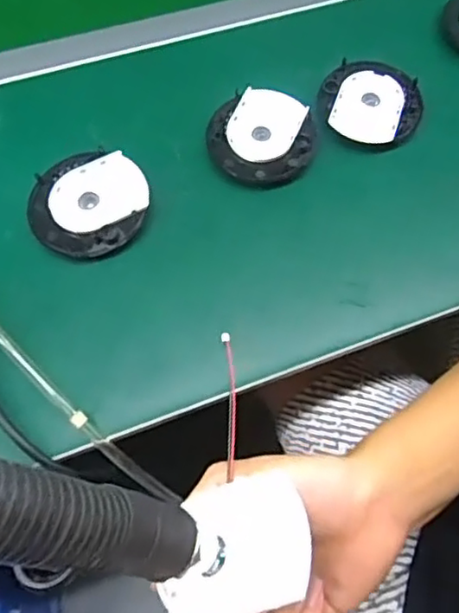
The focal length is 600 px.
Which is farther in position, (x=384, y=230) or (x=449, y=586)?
(x=384, y=230)

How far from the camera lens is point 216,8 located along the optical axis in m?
0.58

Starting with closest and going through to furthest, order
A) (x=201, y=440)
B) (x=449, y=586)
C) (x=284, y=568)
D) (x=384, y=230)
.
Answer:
1. (x=284, y=568)
2. (x=449, y=586)
3. (x=384, y=230)
4. (x=201, y=440)

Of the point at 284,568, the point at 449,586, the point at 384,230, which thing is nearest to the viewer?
the point at 284,568

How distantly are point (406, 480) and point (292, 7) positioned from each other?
476 mm

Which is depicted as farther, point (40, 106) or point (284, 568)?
point (40, 106)

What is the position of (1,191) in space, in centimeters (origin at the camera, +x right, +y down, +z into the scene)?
(-20.0, -10.5, 55.1)

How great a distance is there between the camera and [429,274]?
21.41 inches

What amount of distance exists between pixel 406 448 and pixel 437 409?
36 millimetres

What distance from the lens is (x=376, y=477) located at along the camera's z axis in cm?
34.2

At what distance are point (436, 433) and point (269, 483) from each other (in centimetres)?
10.6

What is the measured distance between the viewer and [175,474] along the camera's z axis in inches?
22.84

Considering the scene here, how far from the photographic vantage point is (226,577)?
33.1 cm

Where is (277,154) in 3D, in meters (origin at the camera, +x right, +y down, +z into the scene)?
(0.042, -0.133, 0.510)

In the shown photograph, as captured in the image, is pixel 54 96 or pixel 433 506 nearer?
pixel 433 506

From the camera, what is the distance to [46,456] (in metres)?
0.47

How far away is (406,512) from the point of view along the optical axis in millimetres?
342

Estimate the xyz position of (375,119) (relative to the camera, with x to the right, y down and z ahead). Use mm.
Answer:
(133, -171, 518)

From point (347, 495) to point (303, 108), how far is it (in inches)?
12.98

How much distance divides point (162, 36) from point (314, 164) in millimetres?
207

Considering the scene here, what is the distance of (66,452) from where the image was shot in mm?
462

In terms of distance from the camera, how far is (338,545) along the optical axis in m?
0.34

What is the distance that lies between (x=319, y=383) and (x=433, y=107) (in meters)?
0.29
